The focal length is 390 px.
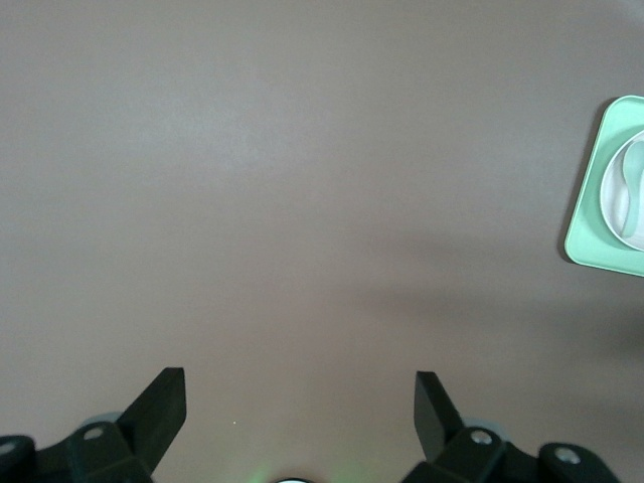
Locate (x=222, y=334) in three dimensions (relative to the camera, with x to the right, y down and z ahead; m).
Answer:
(-0.176, 0.152, 0.669)

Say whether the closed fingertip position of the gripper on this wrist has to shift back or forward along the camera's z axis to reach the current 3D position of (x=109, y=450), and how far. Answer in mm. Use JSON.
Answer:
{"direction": "back", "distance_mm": 67}

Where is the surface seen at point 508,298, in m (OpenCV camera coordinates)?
(0.306, 0.088, 0.647)

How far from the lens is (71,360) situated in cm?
68.4

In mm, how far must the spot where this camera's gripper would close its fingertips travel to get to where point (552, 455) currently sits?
96

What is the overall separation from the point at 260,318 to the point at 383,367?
229 mm

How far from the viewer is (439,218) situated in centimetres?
62.9

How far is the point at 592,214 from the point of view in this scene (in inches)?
24.30

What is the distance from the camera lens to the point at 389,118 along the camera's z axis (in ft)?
1.993

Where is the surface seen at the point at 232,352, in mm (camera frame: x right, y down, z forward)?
(-160, 185, 674)

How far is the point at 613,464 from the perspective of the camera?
2.253 feet

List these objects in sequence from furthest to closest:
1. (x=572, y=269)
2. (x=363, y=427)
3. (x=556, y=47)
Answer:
(x=363, y=427) → (x=572, y=269) → (x=556, y=47)

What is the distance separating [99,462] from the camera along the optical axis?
0.299ft

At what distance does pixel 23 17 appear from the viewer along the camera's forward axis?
59.7 centimetres

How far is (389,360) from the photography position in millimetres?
669

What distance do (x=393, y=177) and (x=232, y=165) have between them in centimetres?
25.8

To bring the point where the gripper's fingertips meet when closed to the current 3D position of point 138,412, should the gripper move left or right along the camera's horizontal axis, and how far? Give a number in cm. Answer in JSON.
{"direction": "left", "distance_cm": 4.6}

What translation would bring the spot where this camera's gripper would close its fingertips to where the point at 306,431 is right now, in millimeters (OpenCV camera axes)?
(-23, 269, 529)

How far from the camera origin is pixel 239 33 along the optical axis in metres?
0.593

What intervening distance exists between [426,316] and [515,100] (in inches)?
14.59

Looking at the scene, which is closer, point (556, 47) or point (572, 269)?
point (556, 47)

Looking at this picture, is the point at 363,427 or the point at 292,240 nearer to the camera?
the point at 292,240

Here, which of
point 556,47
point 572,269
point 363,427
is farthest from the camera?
point 363,427

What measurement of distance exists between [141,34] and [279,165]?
290 mm

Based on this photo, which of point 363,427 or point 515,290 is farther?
point 363,427

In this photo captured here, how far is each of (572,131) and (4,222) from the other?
0.934 meters

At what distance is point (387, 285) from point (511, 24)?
44.1cm
